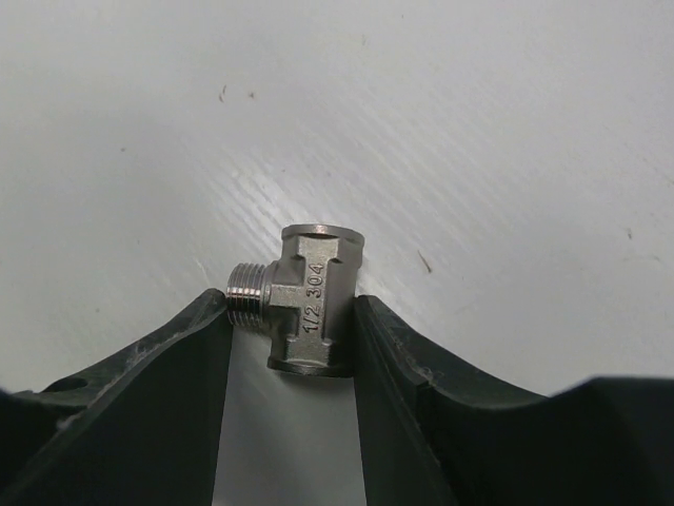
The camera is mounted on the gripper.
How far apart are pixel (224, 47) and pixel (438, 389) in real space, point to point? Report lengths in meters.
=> 0.162 m
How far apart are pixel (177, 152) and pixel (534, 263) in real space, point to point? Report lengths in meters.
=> 0.135 m
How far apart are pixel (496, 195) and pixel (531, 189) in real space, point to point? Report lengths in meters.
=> 0.013 m
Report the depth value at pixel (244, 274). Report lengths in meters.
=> 0.139 m
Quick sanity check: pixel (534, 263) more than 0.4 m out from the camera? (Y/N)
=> N
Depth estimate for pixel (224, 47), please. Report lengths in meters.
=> 0.180 m
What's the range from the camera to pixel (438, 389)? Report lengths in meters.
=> 0.074 m
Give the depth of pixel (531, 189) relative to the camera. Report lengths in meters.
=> 0.167 m
